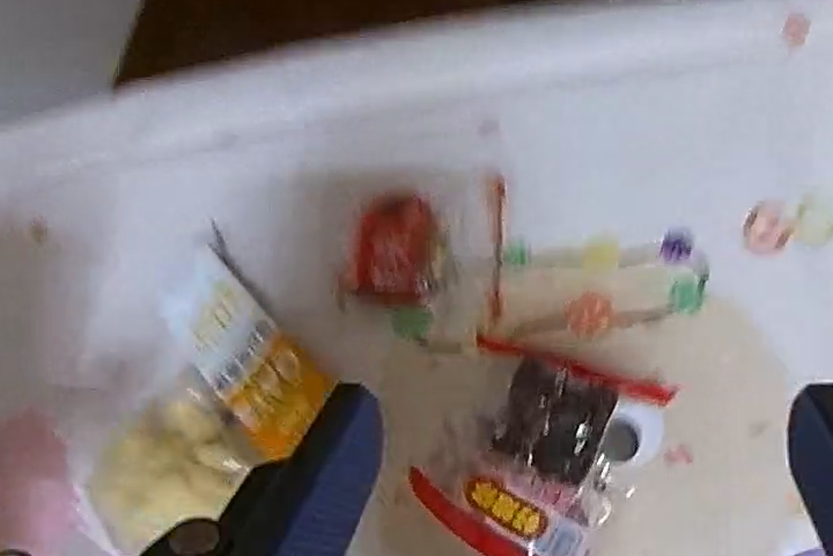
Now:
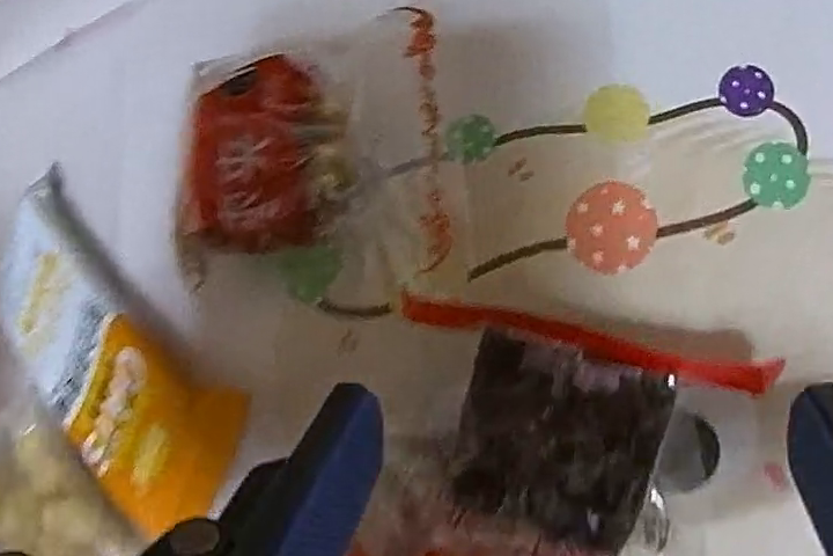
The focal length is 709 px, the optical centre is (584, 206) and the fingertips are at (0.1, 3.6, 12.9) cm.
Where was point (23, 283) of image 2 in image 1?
[196, 301]
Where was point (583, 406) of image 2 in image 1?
[567, 403]
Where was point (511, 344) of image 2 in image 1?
[535, 365]
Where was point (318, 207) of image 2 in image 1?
[430, 285]
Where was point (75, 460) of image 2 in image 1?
[232, 419]
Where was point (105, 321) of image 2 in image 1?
[272, 333]
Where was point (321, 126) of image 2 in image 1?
[436, 241]
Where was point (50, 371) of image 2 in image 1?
[213, 361]
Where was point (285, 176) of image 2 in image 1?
[414, 265]
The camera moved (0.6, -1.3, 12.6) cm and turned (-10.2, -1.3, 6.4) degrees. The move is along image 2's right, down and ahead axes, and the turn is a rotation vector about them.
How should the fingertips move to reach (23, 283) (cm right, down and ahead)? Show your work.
Match in image 1: (196, 301)
Lens distortion: too large to triangulate
Depth by eye ≈ 16.6 cm
Right of the camera ≈ -17.2 cm
Down from the camera ≈ 2.4 cm
Offset = (right, down, depth) − fingertips = (-17.2, 2.4, 16.6) − (0.1, 3.6, 12.9) = (-17.3, -1.2, 3.7) cm
Between the fingers? no
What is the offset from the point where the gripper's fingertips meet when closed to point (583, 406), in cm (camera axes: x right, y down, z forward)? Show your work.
Match in image 1: (567, 403)
Lens distortion: small
With the camera's turn undone = (567, 403) rotated by (10.2, 1.3, -6.4) degrees = (598, 272)
Shift in y = 272 − 406 = -134 px
Pixels from centre = 272 − 206 = 66 px
Depth = (focal length × move down − pixels from centre × move ahead) / shift = (709 × (-1.3) − 66 × 12.6) / (-134) = (-921.7 − 831.6) / (-134) = -1753.3 / (-134) = 13.1 cm
Right of the camera = (x − centre x) × depth / focal length = (583 − 584) × 13.1 / 709 = 0.0 cm
Down from the camera = (y − centre y) × depth / focal length = (406 − 206) × 13.1 / 709 = 3.7 cm
Offset = (right, down, depth) − fingertips = (0.0, 3.7, 13.1) − (0.1, 3.6, 12.9) = (-0.1, 0.1, 0.2) cm
Between the fingers? yes
